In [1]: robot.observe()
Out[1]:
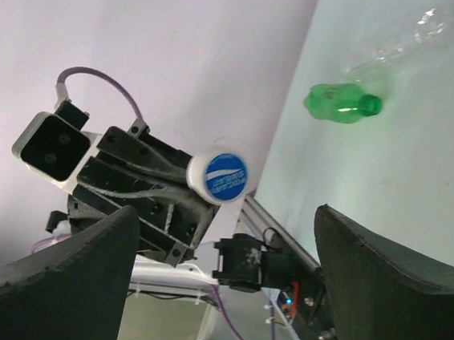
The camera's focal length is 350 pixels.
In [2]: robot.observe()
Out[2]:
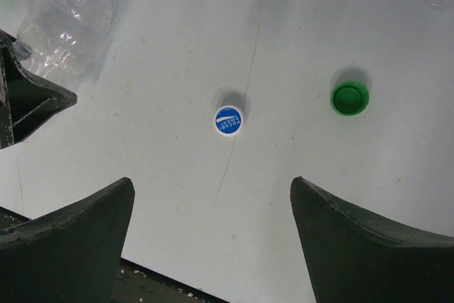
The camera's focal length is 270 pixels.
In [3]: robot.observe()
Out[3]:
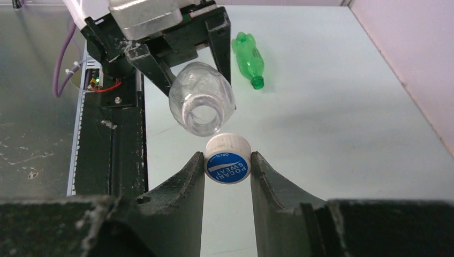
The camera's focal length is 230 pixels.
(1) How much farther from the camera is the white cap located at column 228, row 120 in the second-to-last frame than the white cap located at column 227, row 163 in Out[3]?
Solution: 12.7 cm
